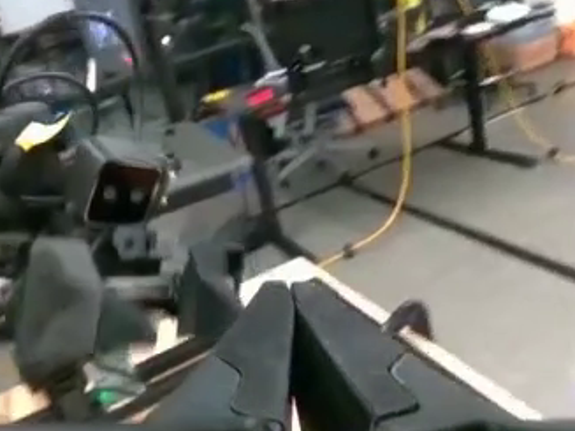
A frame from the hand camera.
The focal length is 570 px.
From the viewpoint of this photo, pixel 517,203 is 116.7in away.
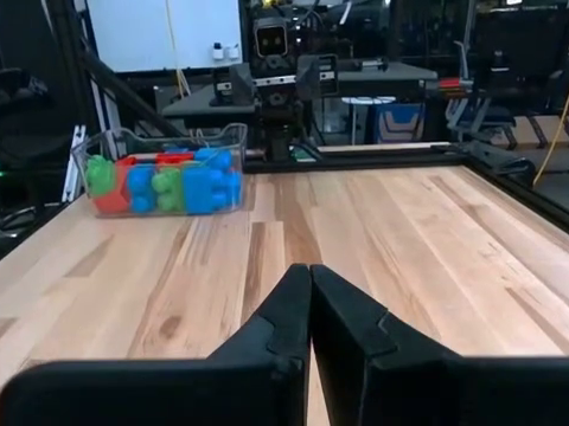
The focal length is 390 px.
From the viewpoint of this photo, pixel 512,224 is 21.0in away.
